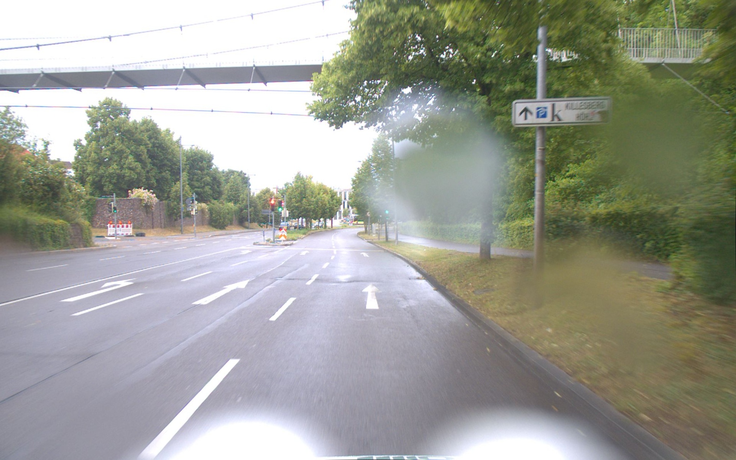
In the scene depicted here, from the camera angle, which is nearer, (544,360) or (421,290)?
(544,360)

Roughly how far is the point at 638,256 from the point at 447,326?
896 cm

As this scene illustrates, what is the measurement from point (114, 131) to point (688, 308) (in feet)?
231

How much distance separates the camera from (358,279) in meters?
17.7

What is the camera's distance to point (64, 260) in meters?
25.6

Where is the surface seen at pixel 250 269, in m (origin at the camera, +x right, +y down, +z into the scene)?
(-4.08, 1.35, 20.33)

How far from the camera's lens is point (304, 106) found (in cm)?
1603

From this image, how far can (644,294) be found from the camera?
26.7 ft

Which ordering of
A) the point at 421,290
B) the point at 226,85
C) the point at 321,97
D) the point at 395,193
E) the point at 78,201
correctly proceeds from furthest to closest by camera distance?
the point at 395,193 → the point at 78,201 → the point at 226,85 → the point at 321,97 → the point at 421,290

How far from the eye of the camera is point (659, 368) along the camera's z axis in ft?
18.1

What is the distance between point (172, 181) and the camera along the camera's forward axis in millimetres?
76936

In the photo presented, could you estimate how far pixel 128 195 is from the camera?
227 feet

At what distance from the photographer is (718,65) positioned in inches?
214

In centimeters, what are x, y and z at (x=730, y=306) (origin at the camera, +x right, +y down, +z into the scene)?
(387, 84, 673)

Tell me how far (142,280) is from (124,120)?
59.0 metres

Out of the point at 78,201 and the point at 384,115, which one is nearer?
the point at 384,115

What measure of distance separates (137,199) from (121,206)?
6.60 ft

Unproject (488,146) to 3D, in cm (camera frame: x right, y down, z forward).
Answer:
(295, -196, 1591)

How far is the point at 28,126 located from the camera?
3382 cm

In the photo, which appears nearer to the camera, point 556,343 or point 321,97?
point 556,343

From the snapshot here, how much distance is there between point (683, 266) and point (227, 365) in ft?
19.5

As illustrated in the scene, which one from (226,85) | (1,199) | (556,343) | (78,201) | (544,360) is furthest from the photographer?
(78,201)

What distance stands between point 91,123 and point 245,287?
63.3m
